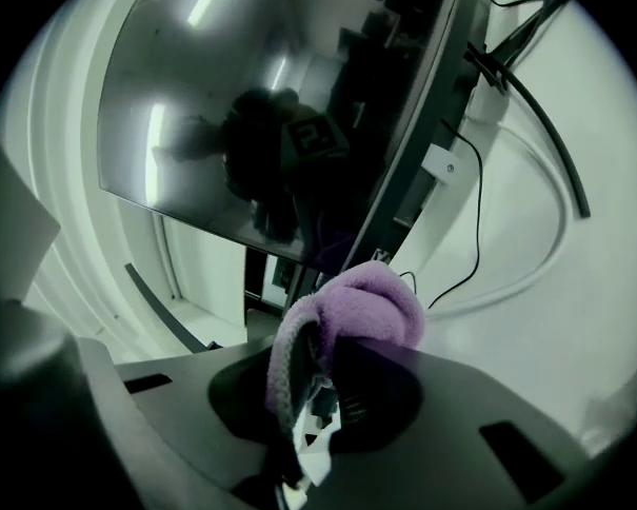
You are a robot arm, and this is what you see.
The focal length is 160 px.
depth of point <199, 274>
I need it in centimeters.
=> Approximately 82.2 cm
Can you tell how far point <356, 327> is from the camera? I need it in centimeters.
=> Approximately 9.6 cm
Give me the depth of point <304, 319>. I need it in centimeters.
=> Approximately 9.0 cm
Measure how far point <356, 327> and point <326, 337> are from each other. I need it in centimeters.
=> Approximately 2.0 cm
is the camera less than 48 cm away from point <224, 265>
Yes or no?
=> No
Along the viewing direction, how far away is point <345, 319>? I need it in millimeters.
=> Approximately 96 mm
